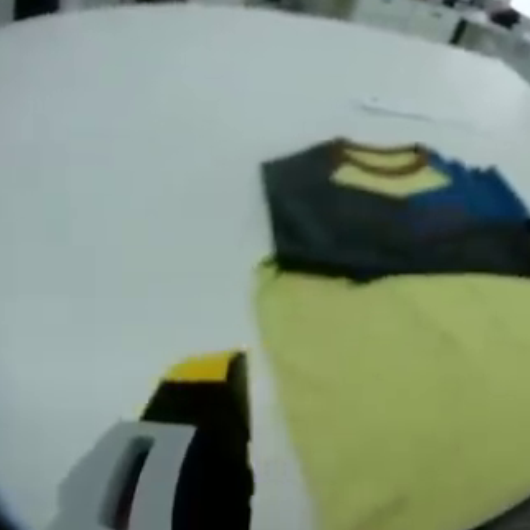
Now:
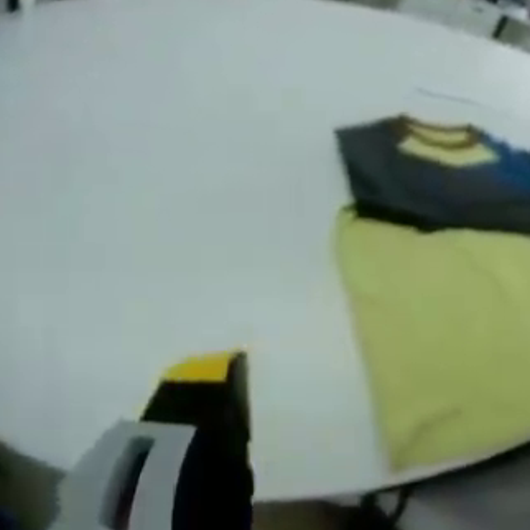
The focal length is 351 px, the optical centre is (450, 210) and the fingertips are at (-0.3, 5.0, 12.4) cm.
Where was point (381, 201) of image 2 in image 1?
[307, 251]
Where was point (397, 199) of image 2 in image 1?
[327, 246]
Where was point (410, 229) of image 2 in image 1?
[343, 282]
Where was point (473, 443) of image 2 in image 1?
[429, 525]
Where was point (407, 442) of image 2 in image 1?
[351, 528]
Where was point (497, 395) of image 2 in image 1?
[455, 470]
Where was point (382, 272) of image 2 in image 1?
[309, 338]
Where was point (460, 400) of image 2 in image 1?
[410, 477]
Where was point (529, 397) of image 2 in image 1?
[492, 468]
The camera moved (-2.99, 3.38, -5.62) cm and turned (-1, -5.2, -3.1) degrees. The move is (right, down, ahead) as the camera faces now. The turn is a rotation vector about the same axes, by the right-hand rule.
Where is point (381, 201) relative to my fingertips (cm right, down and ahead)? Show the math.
In image 1: (307, 251)
Lens distortion: too large to triangulate
Depth ~ 35.9 cm
Right of the camera = (x - centre x) * depth / focal length = (381 - 450) * 35.9 / 351 = -7.1 cm
Down from the camera = (y - centre y) * depth / focal length = (201 - 210) * 35.9 / 351 = -0.9 cm
From the fingertips = (right, down, depth) - fingertips = (-7.1, -0.9, 35.9) - (-0.3, 5.0, 12.4) = (-6.8, -5.9, 23.5) cm
Would the fingertips close on that exact spot? no
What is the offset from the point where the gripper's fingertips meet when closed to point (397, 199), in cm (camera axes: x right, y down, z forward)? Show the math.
In image 1: (327, 246)
Lens distortion: too large to triangulate
Depth ~ 37.5 cm
Right of the camera = (x - centre x) * depth / focal length = (397 - 450) * 37.5 / 351 = -5.7 cm
Down from the camera = (y - centre y) * depth / focal length = (199 - 210) * 37.5 / 351 = -1.2 cm
From the fingertips = (right, down, depth) - fingertips = (-5.7, -1.2, 37.5) - (-0.3, 5.0, 12.4) = (-5.4, -6.2, 25.1) cm
Would the fingertips close on that exact spot? no
